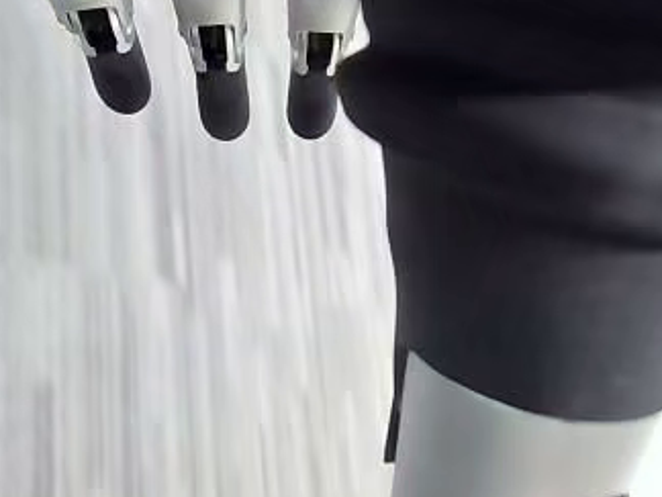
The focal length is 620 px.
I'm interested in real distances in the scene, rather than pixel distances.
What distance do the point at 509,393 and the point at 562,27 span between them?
2.02 inches

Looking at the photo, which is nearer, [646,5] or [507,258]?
[646,5]

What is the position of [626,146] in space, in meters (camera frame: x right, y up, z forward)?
(0.029, 0.010, 0.061)

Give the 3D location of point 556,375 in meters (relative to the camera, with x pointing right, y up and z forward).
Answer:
(0.029, -0.016, 0.081)

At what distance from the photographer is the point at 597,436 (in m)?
0.086

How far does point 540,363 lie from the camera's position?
81 millimetres

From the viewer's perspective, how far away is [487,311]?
0.263ft

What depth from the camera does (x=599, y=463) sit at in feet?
0.294

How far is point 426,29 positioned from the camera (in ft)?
0.207

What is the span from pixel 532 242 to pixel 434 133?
17 mm

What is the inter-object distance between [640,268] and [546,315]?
0.48 inches

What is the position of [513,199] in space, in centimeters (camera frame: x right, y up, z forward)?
(2.0, 0.5, 6.8)

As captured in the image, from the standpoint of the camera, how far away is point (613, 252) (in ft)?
0.225

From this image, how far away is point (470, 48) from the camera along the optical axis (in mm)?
61

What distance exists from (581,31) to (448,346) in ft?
0.160

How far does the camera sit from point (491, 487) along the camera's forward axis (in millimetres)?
93

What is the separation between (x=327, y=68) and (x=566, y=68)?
109mm

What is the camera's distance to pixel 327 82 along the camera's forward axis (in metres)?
0.167

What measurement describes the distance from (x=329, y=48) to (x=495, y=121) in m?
0.097
